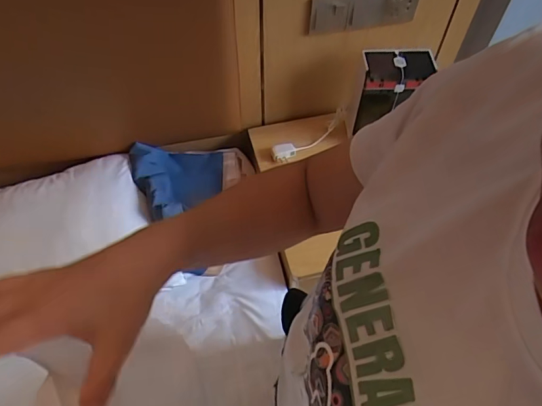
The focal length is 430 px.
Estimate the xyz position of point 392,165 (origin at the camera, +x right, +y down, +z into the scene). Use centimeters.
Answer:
(8.9, -2.8, 31.9)

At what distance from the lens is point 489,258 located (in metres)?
0.234

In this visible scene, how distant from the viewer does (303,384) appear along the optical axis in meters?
0.354

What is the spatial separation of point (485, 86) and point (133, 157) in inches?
33.70

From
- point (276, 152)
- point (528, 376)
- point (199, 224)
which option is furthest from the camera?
point (276, 152)

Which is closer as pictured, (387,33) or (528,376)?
(528,376)

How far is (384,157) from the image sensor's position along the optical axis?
33.1cm

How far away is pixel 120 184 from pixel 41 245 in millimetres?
204

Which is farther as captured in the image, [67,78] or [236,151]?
[236,151]

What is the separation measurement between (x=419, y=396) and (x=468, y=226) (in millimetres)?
99

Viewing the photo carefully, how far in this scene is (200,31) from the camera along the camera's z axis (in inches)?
33.87

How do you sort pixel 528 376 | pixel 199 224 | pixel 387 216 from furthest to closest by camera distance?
pixel 199 224 > pixel 387 216 > pixel 528 376

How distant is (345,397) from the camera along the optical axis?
0.921ft

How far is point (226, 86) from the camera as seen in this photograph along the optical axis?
1.107 metres

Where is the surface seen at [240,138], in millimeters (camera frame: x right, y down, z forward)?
(-78, -166, 1117)

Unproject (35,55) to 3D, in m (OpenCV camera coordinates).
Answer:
(-0.471, -0.295, 0.866)

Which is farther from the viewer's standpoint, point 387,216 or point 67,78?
point 67,78

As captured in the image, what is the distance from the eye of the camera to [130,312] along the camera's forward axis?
0.320m

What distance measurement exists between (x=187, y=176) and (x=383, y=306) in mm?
878

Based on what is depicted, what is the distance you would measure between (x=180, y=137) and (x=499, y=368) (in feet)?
3.677

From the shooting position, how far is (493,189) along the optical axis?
24.1 cm

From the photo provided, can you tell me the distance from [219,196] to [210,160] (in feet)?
2.359

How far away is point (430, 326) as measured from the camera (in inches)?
9.77
